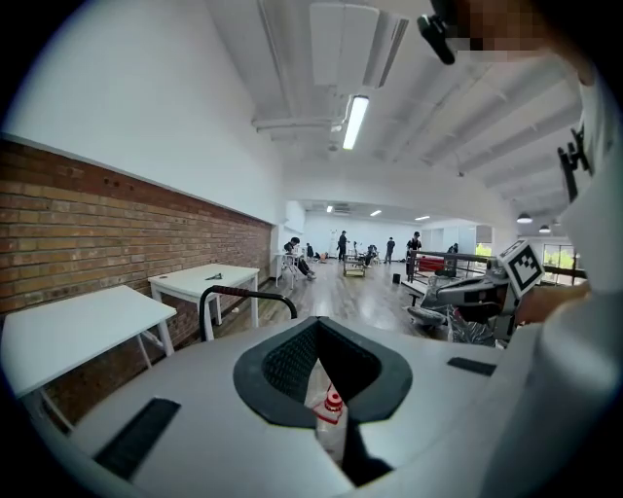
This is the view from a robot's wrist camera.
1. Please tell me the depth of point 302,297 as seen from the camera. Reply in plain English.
That's 2.72 meters.
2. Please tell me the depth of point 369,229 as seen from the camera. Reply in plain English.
That's 5.55 meters.
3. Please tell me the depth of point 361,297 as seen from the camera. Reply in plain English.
That's 2.79 meters.
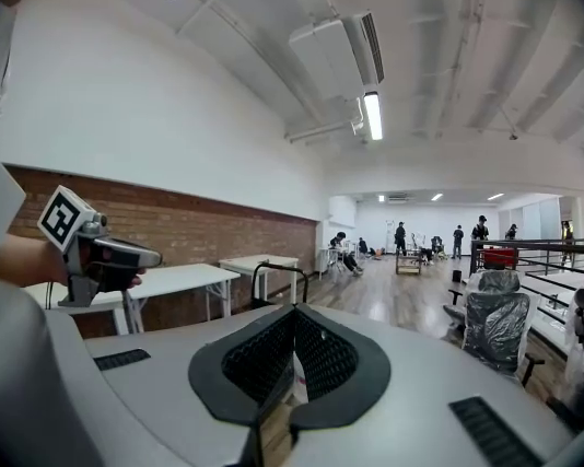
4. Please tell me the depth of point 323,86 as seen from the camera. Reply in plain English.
That's 1.44 meters.
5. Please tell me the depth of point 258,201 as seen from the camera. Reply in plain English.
That's 2.13 meters.
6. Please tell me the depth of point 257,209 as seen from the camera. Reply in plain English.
That's 2.31 meters.
